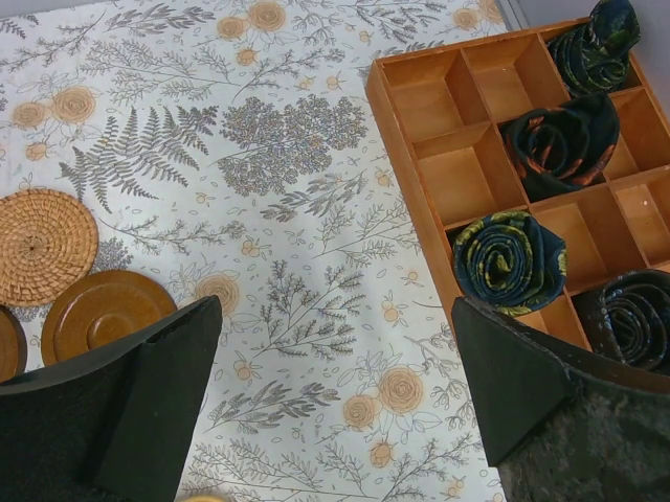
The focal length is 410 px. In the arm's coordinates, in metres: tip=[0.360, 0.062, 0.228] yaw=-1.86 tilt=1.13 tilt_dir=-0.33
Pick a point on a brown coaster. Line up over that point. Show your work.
Brown coaster: pixel (108, 305)
Going straight down, the gripper lands at: (321, 340)
Gap right in the image ≈ -0.182 m
Gap up in the image ≈ 0.027 m
Image right, in the arm's axes = (cos(yaw), sin(yaw)) = (cos(-1.86), sin(-1.86)) = (-0.285, -0.958)
Image up, in the arm's axes = (-sin(yaw), cos(yaw)) = (0.958, -0.285)
Move = gap right × image right + gap up × image up = -0.182 × (-0.285, -0.958) + 0.027 × (0.958, -0.285) = (0.078, 0.167) m
Goal = tip + move = (0.360, 0.062) + (0.078, 0.167) = (0.438, 0.229) m
Length of the move = √(0.078² + 0.167²) = 0.184 m
Lined up before the move (within 0.02 m)? 0.184 ≥ 0.02, so no
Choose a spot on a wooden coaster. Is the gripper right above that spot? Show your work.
Wooden coaster: pixel (13, 340)
Going straight down, the gripper lands at: (321, 340)
Gap right in the image ≈ -0.253 m
Gap up in the image ≈ -0.001 m
Image right, in the arm's axes = (cos(yaw), sin(yaw)) = (cos(-1.86), sin(-1.86)) = (-0.285, -0.958)
Image up, in the arm's axes = (-sin(yaw), cos(yaw)) = (0.958, -0.285)
Move = gap right × image right + gap up × image up = -0.253 × (-0.285, -0.958) + (-0.001) × (0.958, -0.285) = (0.071, 0.243) m
Goal = tip + move = (0.360, 0.062) + (0.071, 0.243) = (0.431, 0.305) m
Length of the move = √(0.071² + 0.243²) = 0.253 m
Lined up (within 0.02 m)? 0.253 ≥ 0.02, so no
